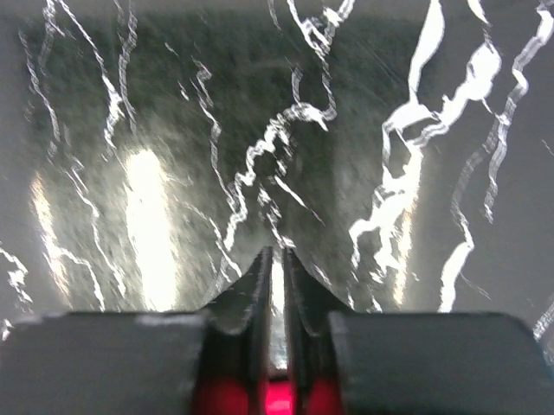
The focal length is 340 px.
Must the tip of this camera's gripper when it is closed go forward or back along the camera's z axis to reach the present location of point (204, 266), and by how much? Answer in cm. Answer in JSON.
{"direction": "forward", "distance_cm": 2.1}

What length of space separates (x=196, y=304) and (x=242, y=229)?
8.1 cm

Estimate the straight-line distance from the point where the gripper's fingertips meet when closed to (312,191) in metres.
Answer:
0.035

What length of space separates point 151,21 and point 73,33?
0.103 feet

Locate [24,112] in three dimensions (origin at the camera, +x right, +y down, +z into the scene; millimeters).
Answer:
(-109, -42, 143)

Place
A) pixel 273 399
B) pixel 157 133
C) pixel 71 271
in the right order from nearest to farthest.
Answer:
pixel 157 133
pixel 71 271
pixel 273 399

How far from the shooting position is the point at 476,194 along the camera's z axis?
163 millimetres

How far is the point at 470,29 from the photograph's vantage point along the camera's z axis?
0.138 meters

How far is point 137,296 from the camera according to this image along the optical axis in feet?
0.575

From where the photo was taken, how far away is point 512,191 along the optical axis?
0.163m

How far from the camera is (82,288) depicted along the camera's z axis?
17.2 centimetres

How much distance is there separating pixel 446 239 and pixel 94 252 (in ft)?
0.575

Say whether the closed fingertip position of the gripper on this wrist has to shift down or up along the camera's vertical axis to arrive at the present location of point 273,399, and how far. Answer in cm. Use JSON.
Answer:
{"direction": "down", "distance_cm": 8.8}

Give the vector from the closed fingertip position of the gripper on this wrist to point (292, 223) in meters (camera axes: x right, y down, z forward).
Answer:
(0.007, -0.013, 0.015)

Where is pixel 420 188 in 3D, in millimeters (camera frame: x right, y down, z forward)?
(66, -11, 161)

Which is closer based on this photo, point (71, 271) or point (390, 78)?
point (390, 78)

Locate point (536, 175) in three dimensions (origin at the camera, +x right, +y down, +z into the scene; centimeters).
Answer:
(12.3, -1.7, 16.1)

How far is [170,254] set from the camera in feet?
0.550

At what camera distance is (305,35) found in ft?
0.449

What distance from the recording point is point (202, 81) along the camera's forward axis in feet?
0.464

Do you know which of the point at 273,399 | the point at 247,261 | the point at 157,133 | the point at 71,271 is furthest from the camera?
the point at 273,399

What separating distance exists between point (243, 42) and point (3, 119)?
10.8 cm

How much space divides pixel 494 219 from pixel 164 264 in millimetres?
166

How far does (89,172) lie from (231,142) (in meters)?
0.066

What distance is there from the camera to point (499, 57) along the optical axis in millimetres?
142

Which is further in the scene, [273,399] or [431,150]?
[273,399]

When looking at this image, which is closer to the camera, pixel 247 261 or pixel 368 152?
pixel 247 261
